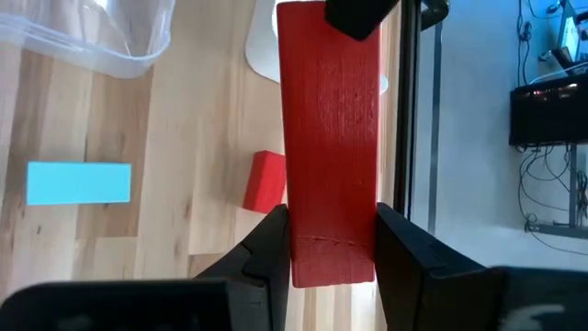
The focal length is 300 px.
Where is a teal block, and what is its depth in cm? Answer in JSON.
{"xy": [64, 183], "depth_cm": 20.8}
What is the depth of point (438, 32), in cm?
200.0
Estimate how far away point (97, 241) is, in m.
0.241
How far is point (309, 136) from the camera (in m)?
0.088
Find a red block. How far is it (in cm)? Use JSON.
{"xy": [329, 63], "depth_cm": 8.2}
